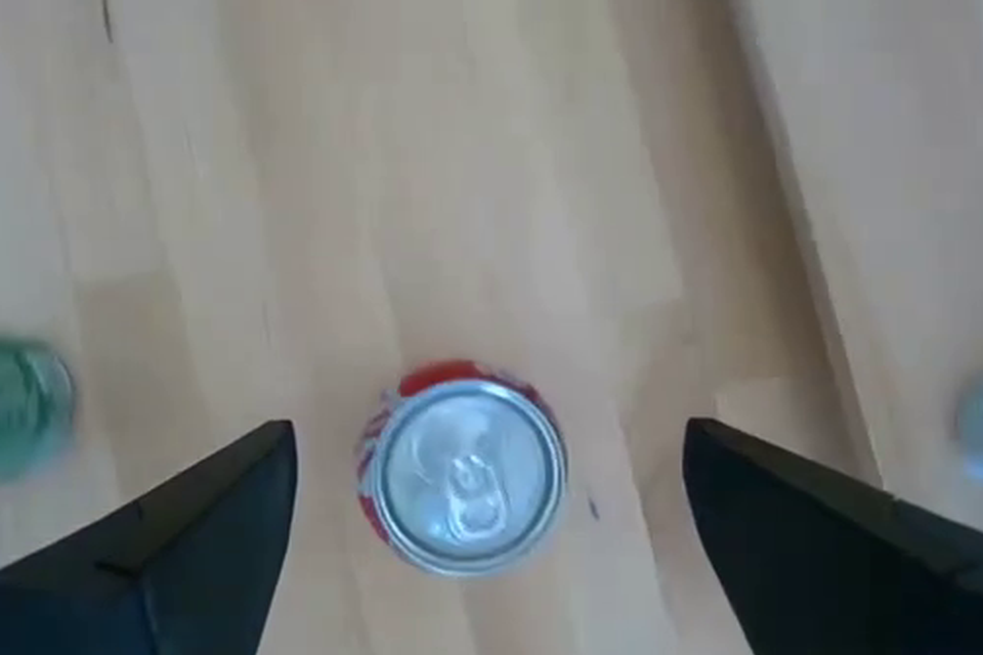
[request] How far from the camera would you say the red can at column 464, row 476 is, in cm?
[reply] I'd estimate 17 centimetres.
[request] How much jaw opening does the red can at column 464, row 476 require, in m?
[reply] My estimate is 0.06 metres.
